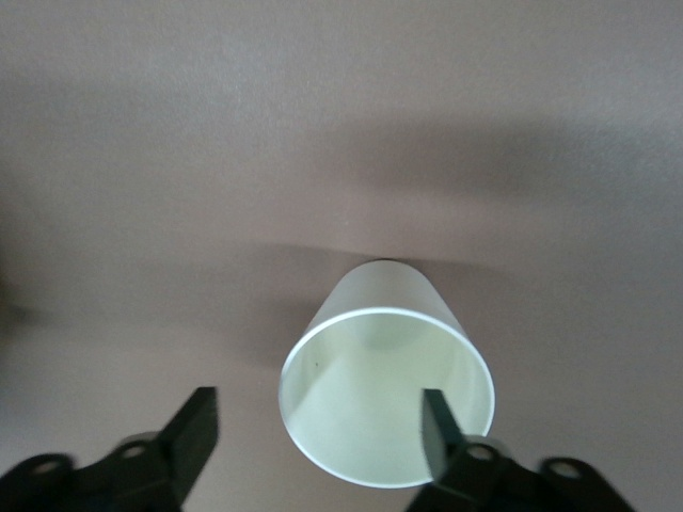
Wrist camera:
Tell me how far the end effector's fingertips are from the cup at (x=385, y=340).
about 7.4 cm
